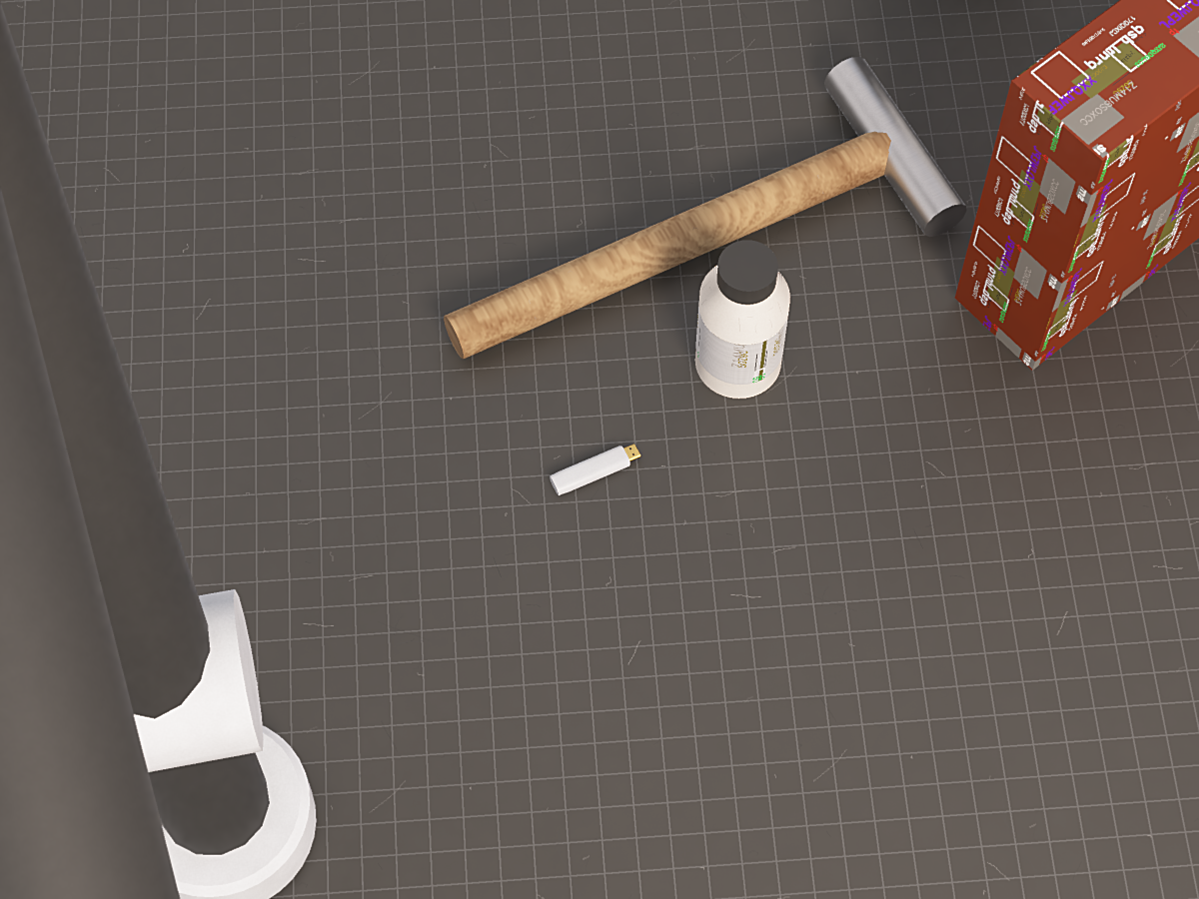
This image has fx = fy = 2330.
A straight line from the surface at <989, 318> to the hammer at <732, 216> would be 0.15 m long.
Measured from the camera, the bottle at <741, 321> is 1.17 m away.
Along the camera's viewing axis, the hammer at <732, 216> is 1.25 m out.
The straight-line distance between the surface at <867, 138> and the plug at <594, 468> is 0.25 m.
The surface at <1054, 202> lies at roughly 1.12 m from the camera.
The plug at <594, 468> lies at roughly 1.20 m from the camera.
